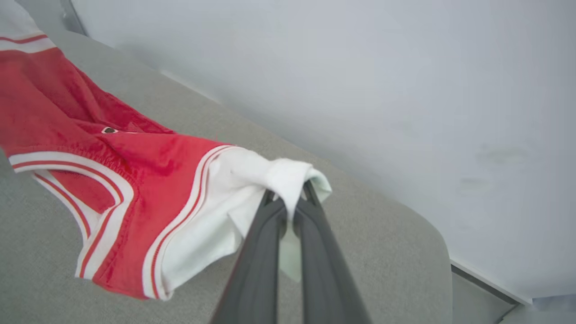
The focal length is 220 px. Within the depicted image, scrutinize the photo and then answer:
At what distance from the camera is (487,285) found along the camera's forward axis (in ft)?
2.261

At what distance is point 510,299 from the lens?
67.6 centimetres

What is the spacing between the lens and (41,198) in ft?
0.949

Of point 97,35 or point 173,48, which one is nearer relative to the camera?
point 173,48

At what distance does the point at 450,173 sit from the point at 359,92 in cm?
29.4

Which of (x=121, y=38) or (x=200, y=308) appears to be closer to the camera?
(x=200, y=308)

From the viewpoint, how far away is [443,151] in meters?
0.490

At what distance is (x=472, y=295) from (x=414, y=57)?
2.611 ft

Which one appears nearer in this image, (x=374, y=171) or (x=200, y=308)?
(x=200, y=308)

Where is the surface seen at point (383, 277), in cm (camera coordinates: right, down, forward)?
(15.2, 18.7, 34.2)

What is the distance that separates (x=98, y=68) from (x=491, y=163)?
876 mm

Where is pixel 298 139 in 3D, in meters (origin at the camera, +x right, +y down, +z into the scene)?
(0.036, -0.061, 0.671)

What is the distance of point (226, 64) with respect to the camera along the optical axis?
612 millimetres

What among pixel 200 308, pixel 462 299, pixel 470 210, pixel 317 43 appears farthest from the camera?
pixel 462 299

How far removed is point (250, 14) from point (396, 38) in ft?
1.022

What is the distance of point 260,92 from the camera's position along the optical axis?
0.620 metres

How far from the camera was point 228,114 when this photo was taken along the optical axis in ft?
1.571

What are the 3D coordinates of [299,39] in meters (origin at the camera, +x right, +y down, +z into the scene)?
(0.028, -0.258, 0.473)

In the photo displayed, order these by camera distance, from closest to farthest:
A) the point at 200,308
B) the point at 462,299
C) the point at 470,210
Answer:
the point at 200,308 → the point at 470,210 → the point at 462,299

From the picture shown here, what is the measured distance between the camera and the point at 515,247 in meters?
0.561

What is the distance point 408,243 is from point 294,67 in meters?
0.441

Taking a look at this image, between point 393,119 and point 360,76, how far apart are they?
0.122 metres

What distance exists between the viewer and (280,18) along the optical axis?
1.519 ft
